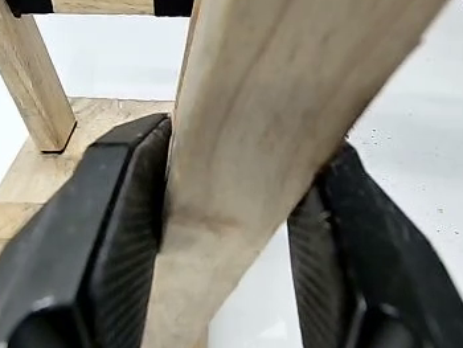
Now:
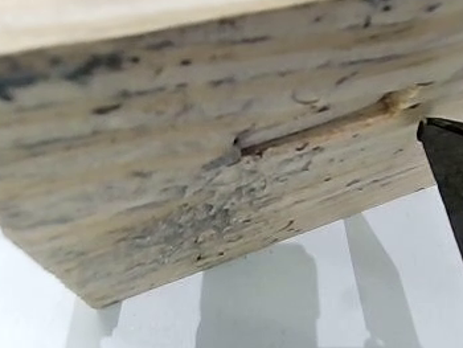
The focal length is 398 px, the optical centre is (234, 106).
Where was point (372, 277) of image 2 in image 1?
out of view
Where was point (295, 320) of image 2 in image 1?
out of view
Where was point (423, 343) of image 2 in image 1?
out of view
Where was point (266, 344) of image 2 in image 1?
out of view
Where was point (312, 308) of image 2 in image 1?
out of view
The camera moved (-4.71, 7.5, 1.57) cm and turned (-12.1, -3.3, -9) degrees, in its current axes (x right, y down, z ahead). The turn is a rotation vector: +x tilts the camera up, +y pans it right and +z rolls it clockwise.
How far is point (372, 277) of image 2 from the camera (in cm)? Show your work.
Match in image 1: out of view, so can't triangulate
Estimated depth ≈ 16.6 cm
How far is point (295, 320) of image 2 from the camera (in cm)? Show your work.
Match in image 1: out of view, so can't triangulate
Estimated depth ≈ 15.4 cm
